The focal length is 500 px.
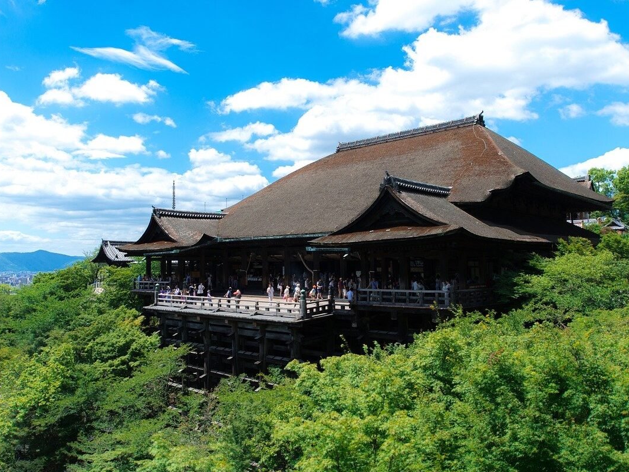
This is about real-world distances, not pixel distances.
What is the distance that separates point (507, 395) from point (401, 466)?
2655 mm

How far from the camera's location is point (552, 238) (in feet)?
79.5

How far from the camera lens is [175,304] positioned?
86.6 feet

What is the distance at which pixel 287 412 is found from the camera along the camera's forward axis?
1287 cm

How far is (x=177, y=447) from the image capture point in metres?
13.3

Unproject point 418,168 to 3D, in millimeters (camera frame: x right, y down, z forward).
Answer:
(5919, -3855, 28483)

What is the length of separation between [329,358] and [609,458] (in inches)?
292

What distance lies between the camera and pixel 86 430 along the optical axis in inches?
748

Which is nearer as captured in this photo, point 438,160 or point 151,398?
point 151,398

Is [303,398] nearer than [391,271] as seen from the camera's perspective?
Yes

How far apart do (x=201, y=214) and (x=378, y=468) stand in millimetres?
26546

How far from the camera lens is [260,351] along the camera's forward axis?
22248 mm

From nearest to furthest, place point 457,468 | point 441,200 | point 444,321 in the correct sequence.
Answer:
point 457,468, point 444,321, point 441,200

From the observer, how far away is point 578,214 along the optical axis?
49434 millimetres

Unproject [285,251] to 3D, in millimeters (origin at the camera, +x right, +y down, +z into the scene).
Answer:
(-1573, 831, 26331)

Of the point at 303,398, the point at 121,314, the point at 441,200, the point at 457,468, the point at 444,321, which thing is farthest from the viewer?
the point at 121,314

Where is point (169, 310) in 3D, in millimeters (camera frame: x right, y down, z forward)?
(-7651, 3902, 25992)

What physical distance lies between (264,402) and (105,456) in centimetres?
525

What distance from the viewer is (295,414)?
12.7m

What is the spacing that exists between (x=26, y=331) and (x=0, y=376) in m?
6.62

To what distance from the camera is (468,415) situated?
395 inches

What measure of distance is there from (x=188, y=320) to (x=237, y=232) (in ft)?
18.7

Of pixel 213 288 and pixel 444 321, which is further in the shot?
pixel 213 288
